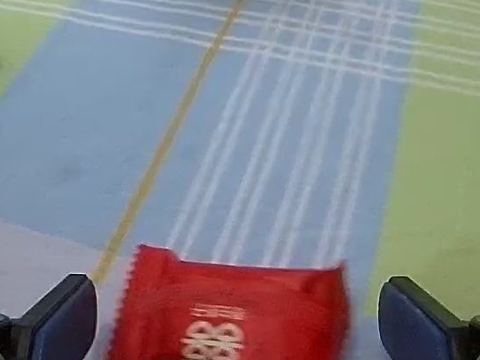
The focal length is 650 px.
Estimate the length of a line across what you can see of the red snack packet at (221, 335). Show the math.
Physical size ~ 5.2 cm
Opposite edges: (117, 317), (339, 356)
Apparent size = sqrt((339 - 117)**2 + (356 - 317)**2) = 225 px
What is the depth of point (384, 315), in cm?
13.9
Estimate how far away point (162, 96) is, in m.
0.237
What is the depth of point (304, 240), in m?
0.194
